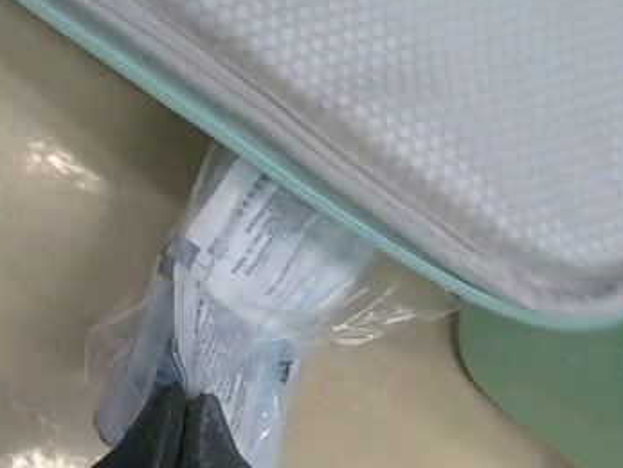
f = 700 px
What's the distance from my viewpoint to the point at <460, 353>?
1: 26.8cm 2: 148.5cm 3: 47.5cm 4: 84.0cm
1
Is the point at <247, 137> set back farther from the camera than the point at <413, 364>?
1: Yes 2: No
2
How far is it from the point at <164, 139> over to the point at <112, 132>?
1.6cm.
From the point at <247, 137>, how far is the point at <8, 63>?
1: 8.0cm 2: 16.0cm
1
